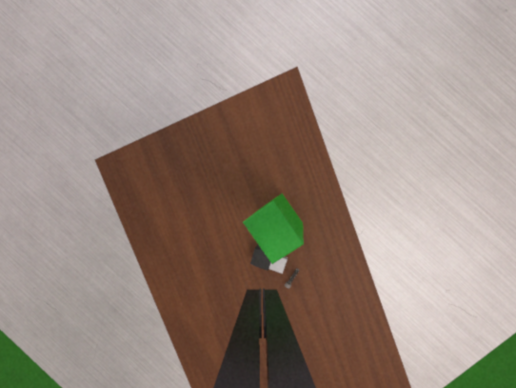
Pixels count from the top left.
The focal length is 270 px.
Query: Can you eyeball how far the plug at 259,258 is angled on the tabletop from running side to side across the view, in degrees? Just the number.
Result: 17
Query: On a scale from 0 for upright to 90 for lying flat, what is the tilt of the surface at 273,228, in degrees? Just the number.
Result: 90
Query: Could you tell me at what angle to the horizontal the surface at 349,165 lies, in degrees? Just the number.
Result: 0
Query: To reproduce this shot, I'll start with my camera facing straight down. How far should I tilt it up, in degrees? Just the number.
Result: 10
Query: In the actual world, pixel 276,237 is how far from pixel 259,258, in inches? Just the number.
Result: 3.4
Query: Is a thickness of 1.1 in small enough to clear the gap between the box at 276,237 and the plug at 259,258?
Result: no
